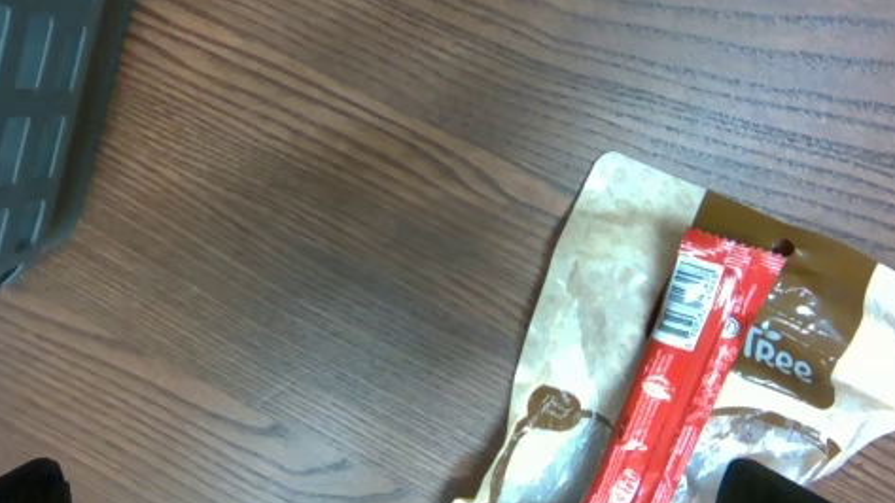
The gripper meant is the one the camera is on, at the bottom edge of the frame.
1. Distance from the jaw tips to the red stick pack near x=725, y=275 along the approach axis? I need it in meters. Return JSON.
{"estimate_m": 0.123}
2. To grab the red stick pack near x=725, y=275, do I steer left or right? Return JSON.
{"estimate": "right"}
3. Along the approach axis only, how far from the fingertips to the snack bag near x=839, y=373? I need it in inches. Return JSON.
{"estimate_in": 4.7}
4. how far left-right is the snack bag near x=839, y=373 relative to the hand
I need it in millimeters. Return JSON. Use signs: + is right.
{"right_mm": 172}
